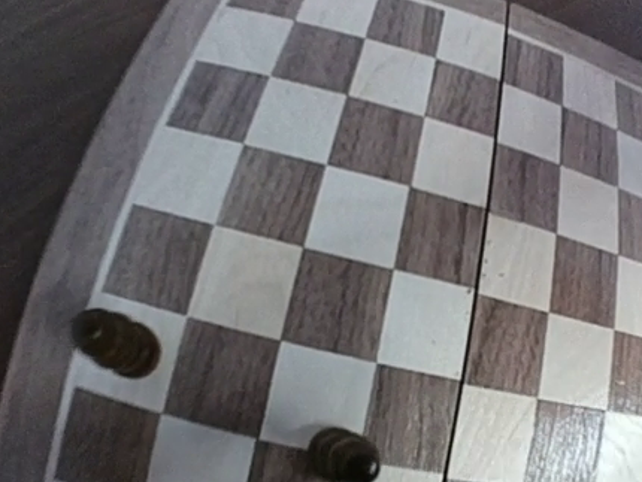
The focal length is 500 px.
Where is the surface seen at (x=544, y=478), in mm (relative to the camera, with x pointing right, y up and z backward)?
(72, -79, -141)

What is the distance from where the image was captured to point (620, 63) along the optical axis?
0.679 feet

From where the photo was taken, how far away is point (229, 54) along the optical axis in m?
0.183

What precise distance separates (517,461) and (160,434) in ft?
0.368

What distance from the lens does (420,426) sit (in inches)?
5.68

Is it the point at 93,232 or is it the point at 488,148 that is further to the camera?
the point at 488,148

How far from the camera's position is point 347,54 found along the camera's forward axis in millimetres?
188

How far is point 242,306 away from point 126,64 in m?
0.129

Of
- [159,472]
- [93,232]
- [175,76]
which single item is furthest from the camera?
[175,76]

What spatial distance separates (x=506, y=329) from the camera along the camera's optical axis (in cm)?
15.7

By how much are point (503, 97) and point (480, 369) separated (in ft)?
0.358

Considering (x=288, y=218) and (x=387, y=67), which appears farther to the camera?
(x=387, y=67)

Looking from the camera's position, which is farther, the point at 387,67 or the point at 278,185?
the point at 387,67

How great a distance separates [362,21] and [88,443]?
184 millimetres

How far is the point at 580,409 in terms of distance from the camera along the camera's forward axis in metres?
0.150

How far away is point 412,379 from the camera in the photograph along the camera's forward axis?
14.9 cm

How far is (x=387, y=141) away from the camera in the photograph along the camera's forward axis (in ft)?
0.577

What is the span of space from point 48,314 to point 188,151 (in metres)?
0.071

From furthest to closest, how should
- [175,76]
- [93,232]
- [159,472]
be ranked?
[175,76], [93,232], [159,472]

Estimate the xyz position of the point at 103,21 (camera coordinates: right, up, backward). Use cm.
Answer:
(-10.7, 10.5, -21.4)

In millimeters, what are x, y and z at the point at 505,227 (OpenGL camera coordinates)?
(65, 5, -169)

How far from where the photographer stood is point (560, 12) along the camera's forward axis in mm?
248

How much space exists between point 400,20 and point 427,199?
84 millimetres
